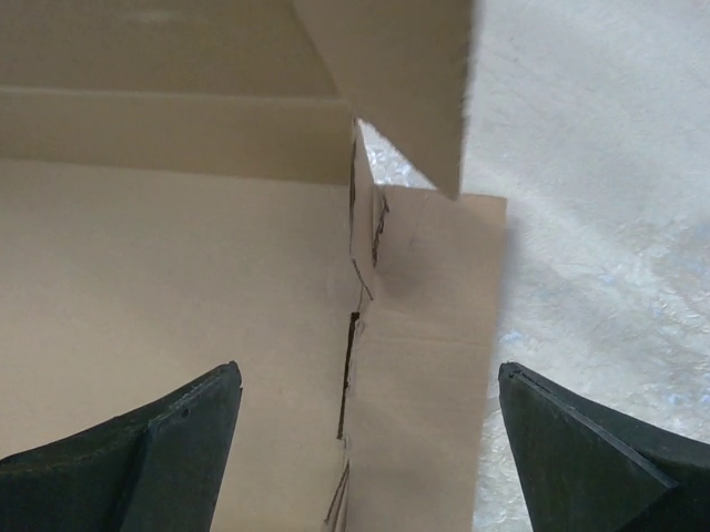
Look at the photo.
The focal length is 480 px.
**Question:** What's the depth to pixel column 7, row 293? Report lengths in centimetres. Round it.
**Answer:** Approximately 27 centimetres.

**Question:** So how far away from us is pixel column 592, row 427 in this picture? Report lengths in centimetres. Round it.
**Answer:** Approximately 9 centimetres.

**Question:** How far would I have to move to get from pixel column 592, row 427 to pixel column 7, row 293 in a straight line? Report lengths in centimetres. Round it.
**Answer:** Approximately 29 centimetres.

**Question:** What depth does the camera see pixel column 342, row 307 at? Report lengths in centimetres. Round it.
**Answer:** Approximately 24 centimetres.

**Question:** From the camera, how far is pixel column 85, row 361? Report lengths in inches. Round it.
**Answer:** Approximately 10 inches.

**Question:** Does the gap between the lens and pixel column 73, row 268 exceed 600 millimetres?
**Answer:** Nope.

